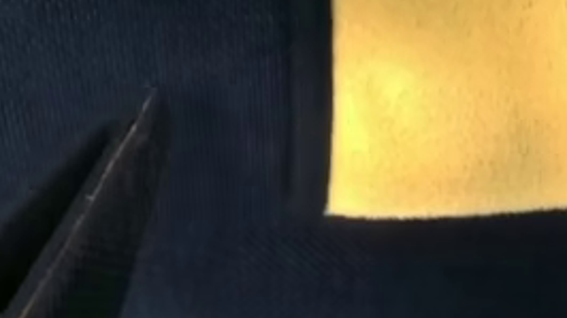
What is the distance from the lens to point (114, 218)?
10.2cm

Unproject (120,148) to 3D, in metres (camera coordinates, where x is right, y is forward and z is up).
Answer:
(-0.024, 0.106, 0.001)

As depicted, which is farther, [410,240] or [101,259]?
[410,240]

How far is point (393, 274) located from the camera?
0.165 metres

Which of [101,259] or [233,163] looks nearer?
[101,259]

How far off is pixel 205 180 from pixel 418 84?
5.1 centimetres

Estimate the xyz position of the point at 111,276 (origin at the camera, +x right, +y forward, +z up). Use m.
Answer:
(-0.024, 0.101, -0.017)

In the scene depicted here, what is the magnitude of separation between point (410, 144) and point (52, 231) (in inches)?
3.32

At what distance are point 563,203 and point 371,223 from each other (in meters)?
0.047

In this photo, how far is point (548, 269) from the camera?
0.168 meters

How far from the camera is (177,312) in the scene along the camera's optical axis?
6.41 inches

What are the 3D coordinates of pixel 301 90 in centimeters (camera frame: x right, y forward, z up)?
(0.4, 15.0, 1.5)

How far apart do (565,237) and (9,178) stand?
0.129m

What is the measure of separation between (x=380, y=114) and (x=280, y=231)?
0.036 meters

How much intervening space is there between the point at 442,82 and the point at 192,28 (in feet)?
0.177

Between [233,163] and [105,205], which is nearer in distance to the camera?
[105,205]

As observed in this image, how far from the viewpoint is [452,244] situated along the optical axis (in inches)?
6.45

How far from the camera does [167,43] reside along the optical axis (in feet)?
0.477

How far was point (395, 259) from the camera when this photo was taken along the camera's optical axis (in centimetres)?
16.4

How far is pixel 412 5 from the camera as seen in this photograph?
0.144 m

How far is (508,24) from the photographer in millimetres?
146
